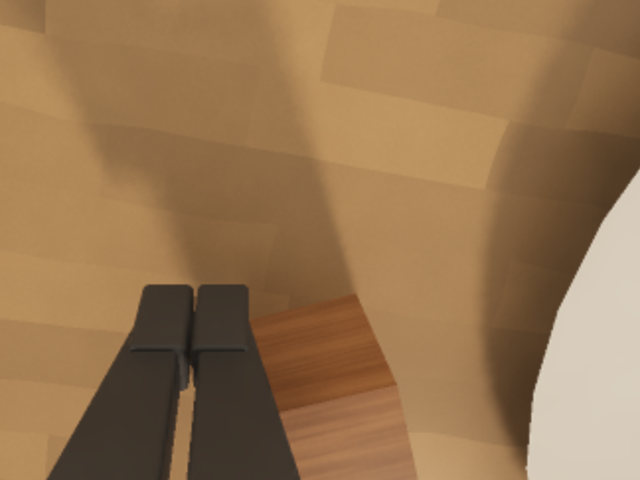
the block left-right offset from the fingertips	1.1 in right
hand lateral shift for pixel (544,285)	3.2 in right
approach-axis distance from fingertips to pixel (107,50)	1.0 in
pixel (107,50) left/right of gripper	left
